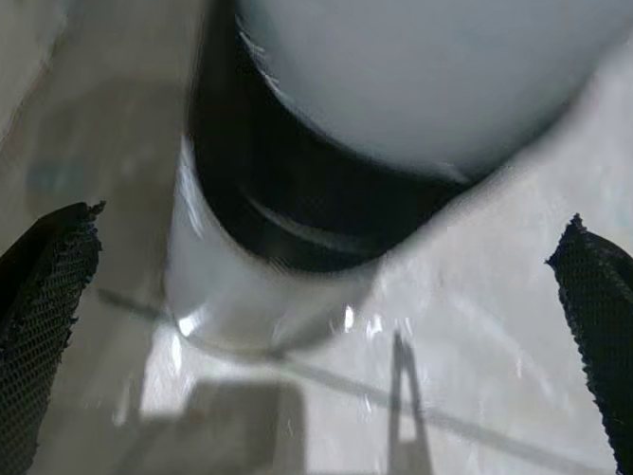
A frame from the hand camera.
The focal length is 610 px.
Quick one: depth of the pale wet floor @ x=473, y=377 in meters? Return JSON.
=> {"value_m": 0.264}
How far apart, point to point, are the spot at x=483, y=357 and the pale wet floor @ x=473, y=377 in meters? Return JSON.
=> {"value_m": 0.010}
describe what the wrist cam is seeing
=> A blurry close-up from above of a rounded white and black object with a clear-looking lower part over a shiny pale surface, with dark textured gripper fingers at both sides.
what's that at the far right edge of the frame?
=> a black textured gripper finger
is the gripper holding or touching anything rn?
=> No, the jaws are open and nothing is gripped between them.
